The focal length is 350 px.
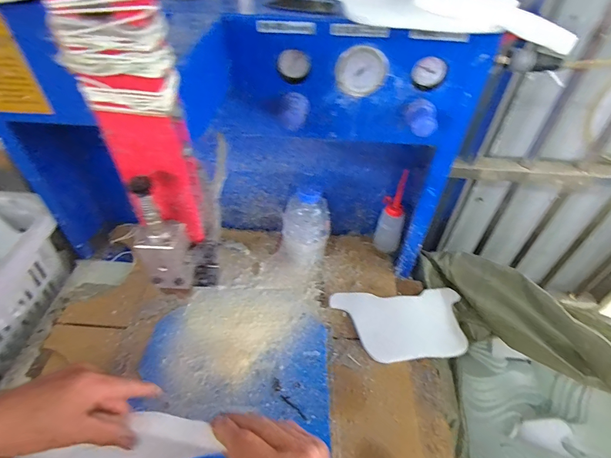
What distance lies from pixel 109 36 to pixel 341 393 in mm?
519

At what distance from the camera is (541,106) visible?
0.579 meters

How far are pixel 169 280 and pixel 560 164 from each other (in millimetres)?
700

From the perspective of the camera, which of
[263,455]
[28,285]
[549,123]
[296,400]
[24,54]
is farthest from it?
[28,285]

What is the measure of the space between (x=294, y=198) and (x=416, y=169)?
0.743 feet

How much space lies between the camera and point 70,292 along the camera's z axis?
65.9 cm

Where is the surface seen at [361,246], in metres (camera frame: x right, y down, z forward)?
(0.118, 0.037, 0.738)

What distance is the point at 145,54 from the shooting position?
0.236 meters

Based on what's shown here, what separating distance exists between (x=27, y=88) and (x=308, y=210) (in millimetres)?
440

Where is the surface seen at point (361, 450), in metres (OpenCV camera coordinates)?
(0.078, 0.308, 0.483)

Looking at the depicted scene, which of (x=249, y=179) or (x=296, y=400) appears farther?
(x=249, y=179)

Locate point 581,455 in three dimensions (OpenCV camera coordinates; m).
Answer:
(0.528, 0.433, 0.665)

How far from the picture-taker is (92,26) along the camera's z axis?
218mm

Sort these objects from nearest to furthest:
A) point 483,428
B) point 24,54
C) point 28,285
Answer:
point 24,54
point 28,285
point 483,428

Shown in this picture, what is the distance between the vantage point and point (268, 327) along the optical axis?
599 millimetres

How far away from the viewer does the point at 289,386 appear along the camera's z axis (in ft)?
1.760

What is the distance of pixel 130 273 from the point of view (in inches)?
27.06

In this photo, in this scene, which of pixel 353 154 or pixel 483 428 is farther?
pixel 483 428

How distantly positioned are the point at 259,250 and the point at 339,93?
0.389m

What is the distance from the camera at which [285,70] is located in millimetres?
429

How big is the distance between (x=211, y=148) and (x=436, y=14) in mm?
321

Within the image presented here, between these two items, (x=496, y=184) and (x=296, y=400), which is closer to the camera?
(x=296, y=400)

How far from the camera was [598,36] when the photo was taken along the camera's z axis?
0.490 meters
